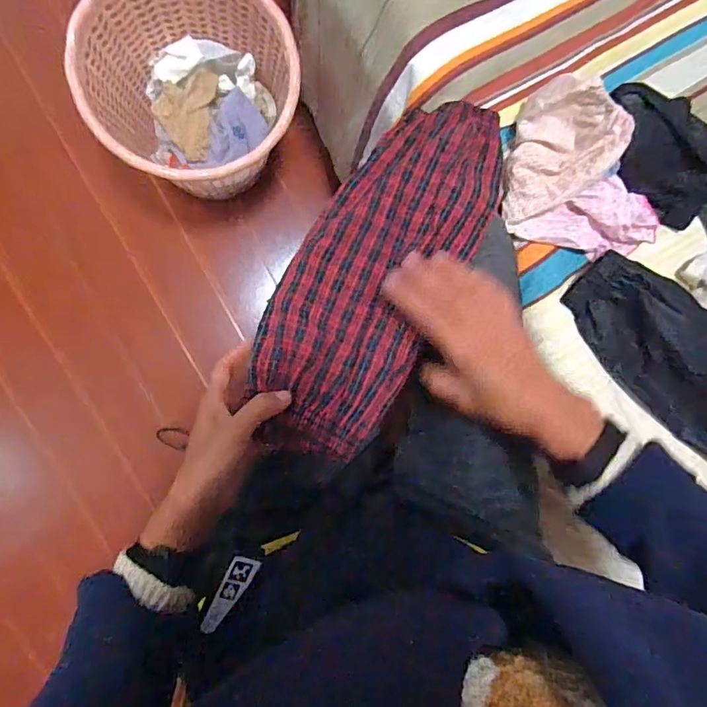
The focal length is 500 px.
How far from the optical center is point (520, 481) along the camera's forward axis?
18.61 inches

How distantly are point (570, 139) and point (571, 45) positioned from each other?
0.160m

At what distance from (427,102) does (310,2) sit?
214 mm

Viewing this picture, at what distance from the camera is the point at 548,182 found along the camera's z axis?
1.596ft

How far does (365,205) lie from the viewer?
0.446m

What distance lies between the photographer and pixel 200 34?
72.4cm

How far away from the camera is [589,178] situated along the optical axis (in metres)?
0.470

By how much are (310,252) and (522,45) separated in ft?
1.175

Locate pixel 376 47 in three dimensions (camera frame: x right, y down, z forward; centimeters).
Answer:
(2.5, -33.1, 53.7)

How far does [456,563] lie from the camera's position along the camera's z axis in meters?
0.449

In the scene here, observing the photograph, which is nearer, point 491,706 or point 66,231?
point 491,706

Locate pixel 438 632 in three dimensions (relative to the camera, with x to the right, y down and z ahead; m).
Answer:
(0.072, 0.236, 0.421)

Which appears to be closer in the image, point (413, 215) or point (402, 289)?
point (402, 289)

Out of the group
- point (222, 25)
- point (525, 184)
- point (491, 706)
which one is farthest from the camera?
point (222, 25)

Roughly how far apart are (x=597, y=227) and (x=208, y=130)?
1.765ft

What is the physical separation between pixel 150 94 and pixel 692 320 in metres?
0.788

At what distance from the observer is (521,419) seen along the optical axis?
1.253ft

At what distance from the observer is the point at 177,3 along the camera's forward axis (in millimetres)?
665

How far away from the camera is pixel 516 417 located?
0.384 m

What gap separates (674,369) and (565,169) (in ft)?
0.819

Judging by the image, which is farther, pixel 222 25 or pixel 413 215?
pixel 222 25

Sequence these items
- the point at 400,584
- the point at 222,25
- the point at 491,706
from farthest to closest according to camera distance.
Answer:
the point at 222,25, the point at 400,584, the point at 491,706

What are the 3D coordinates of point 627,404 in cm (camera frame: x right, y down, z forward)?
(30.8, 5.7, 55.9)
